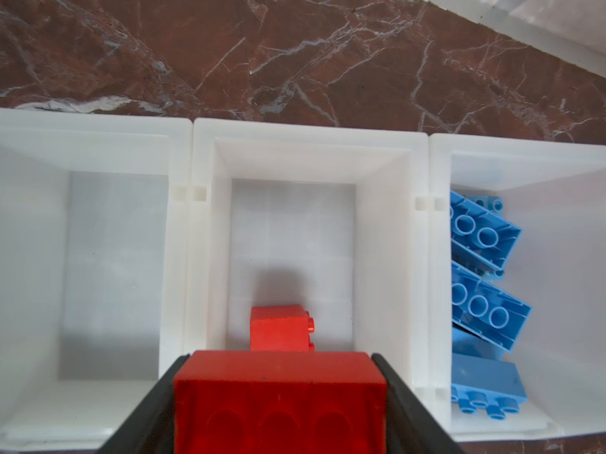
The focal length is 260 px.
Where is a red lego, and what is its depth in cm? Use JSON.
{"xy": [256, 402], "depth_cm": 6.9}
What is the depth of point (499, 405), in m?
0.157
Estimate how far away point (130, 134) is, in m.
0.123
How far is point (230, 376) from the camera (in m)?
0.071
